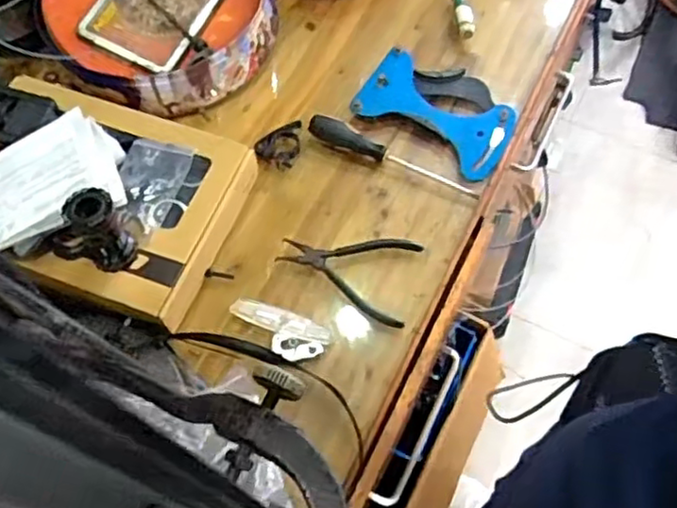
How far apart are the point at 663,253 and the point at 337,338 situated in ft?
4.209

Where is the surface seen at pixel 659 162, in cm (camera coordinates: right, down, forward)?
(88.8, -25.2, 181.3)

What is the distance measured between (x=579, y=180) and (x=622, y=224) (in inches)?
6.21

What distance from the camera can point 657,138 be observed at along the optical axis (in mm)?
1846

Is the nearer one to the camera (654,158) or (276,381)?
(276,381)

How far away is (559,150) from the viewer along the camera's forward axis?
1.782m

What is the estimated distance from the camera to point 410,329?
0.729 metres

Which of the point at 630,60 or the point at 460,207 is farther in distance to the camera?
the point at 630,60

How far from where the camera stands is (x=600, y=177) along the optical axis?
1.767 metres

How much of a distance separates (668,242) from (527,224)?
66.1cm

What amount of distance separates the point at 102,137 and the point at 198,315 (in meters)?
0.221

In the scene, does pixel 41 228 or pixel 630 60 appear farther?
pixel 630 60

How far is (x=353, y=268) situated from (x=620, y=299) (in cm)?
107.6

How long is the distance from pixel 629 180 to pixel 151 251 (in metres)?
1.463

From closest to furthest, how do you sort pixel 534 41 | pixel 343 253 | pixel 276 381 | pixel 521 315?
pixel 276 381
pixel 343 253
pixel 534 41
pixel 521 315

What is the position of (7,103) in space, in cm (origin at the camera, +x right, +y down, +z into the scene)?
(-38.1, -17.4, 77.5)

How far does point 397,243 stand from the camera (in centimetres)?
76.5

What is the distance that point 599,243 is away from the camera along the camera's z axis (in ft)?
5.502

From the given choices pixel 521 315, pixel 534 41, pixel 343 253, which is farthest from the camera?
pixel 521 315

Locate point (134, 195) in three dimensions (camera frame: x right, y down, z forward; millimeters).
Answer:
(-222, -64, 735)

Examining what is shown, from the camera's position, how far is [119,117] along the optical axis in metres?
0.792

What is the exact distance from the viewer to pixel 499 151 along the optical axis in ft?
2.681

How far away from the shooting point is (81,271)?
0.700 m
